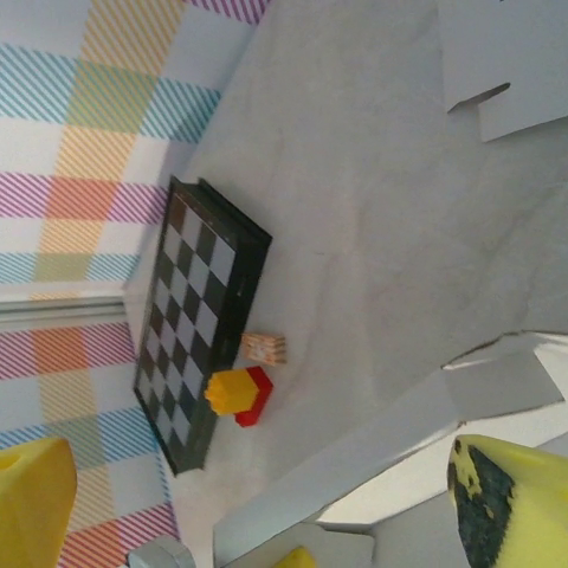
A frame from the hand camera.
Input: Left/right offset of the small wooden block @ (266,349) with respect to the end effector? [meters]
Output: right 0.011
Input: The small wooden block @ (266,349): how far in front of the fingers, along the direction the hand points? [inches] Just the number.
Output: 12.9
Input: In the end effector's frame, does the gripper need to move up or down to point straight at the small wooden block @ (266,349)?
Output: down
